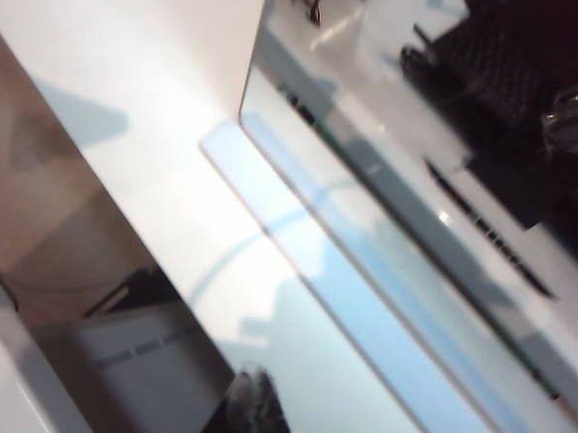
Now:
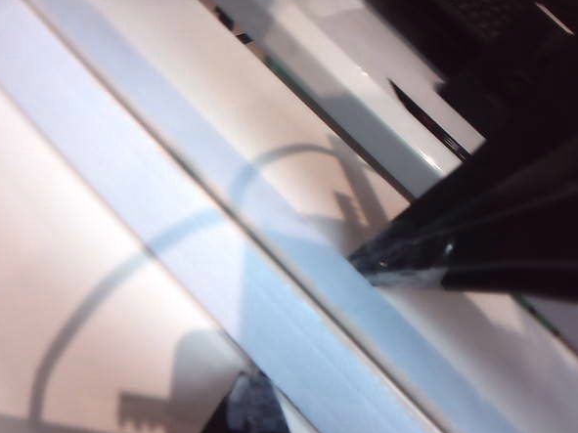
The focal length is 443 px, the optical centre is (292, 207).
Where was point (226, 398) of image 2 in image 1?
on the gripper
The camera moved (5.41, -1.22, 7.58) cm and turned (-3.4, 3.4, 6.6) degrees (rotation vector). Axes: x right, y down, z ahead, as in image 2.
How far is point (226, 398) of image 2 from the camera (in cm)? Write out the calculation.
In image 1: it moves with the camera, so can't triangulate
Depth by eye ~ 8.7 cm
